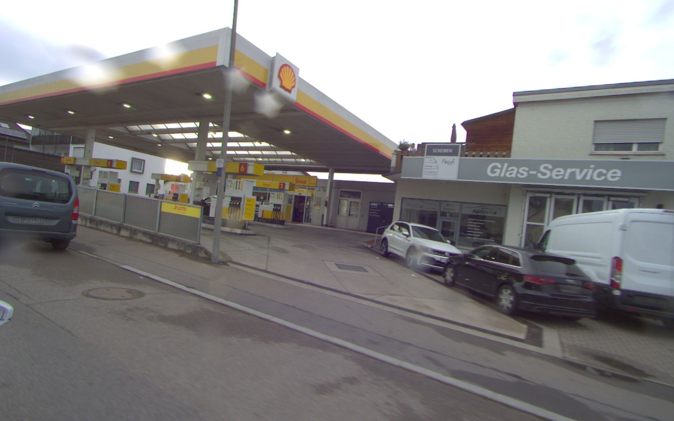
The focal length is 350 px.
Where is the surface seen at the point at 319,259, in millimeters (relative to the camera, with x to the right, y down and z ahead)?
(-629, 1259, 11413)

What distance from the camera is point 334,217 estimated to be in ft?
87.7

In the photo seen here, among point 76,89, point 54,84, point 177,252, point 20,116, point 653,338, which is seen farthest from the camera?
point 20,116

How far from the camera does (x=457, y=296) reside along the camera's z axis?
344 inches

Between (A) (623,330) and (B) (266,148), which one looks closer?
(A) (623,330)

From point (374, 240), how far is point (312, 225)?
26.3ft

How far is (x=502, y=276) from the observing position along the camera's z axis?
25.1 feet

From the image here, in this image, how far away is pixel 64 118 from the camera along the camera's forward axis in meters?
20.3

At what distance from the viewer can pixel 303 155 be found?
76.7ft

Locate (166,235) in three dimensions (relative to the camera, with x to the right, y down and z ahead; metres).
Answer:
(-5.06, 0.43, 10.19)

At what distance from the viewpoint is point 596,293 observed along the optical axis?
22.8 feet

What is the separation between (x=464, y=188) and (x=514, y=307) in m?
9.71

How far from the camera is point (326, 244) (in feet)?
52.9

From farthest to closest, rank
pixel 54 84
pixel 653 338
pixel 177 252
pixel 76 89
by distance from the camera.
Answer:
pixel 54 84, pixel 76 89, pixel 177 252, pixel 653 338

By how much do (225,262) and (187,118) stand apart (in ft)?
35.6

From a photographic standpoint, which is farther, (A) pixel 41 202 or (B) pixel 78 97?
(B) pixel 78 97

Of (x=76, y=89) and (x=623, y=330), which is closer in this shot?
(x=623, y=330)

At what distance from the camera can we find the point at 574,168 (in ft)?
40.6

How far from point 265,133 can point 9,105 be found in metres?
13.1

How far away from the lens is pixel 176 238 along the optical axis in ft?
32.5

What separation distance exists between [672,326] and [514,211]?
22.8 feet

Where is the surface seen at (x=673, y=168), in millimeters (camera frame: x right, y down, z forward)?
(10675, -1587, 11057)

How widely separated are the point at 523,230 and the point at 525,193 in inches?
57.9
